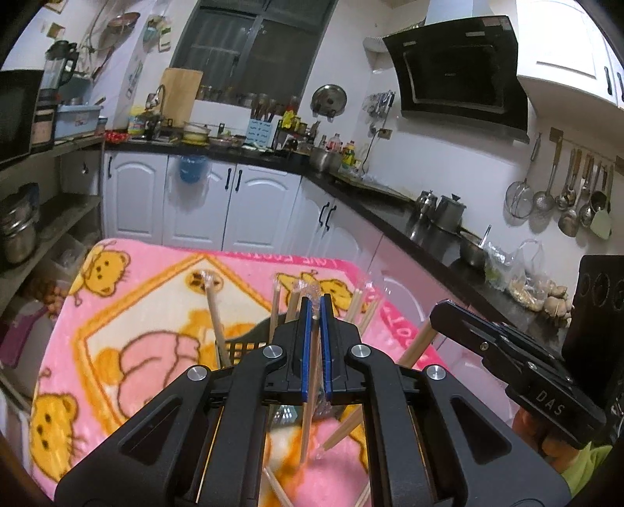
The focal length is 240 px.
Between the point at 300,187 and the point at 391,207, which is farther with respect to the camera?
the point at 300,187

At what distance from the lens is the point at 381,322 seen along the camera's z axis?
0.553 metres

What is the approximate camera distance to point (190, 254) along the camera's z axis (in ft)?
1.887

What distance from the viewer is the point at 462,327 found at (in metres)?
0.113

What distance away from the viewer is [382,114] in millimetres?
1606

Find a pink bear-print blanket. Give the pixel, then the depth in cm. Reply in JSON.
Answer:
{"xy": [129, 296], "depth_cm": 37.1}

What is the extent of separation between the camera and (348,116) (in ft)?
6.076

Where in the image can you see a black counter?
(410, 218)

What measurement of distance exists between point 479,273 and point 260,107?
1821mm

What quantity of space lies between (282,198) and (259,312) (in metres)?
1.102

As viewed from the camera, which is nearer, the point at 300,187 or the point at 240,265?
the point at 240,265

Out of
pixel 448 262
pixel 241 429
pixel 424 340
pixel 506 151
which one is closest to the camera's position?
pixel 241 429

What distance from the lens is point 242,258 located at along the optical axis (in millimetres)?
639

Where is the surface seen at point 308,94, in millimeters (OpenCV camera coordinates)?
(-29, -1263, 1681)

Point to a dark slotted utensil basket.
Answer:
(244, 347)

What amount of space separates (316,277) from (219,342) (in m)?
0.445

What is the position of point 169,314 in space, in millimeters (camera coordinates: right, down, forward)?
(-265, 123, 380)

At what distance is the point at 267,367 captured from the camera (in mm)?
71

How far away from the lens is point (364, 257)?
878mm

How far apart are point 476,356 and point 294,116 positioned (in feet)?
6.072
